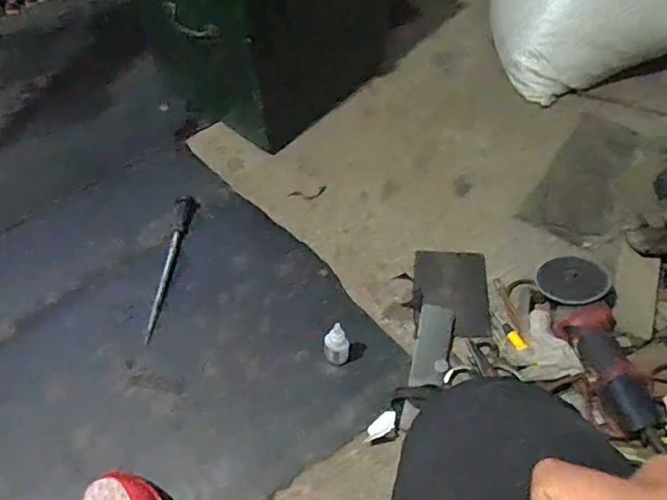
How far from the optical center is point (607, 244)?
827 mm

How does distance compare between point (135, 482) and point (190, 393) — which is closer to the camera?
point (135, 482)

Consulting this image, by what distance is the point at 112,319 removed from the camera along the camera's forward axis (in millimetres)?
798

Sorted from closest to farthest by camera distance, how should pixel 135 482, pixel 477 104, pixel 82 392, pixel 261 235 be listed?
pixel 135 482, pixel 82 392, pixel 261 235, pixel 477 104

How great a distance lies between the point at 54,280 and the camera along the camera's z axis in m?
0.84

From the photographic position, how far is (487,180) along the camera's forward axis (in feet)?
3.12

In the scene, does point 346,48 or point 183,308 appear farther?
point 346,48

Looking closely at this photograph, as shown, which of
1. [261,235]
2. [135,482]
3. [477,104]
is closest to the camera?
[135,482]

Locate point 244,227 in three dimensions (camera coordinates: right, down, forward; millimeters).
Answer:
(-143, -36, 890)

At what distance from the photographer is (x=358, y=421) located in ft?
2.44

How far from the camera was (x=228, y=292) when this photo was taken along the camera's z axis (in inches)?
31.86

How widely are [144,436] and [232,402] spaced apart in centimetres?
11.8

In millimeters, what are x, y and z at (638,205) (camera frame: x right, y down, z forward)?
(488, -72, 894)

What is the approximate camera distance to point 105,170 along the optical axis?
95.7 centimetres

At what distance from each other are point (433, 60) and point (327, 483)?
2.628 ft

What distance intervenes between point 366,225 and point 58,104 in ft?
2.01

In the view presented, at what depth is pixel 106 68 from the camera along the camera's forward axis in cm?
104.9

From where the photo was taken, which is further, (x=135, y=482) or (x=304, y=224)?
(x=304, y=224)

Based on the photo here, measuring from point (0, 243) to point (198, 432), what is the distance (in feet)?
1.45

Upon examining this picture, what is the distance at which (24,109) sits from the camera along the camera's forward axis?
99.7 centimetres

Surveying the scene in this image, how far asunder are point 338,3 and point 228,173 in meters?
0.35

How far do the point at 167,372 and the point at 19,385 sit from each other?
0.642 ft

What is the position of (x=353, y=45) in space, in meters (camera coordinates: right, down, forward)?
(0.036, -0.378, 1.025)
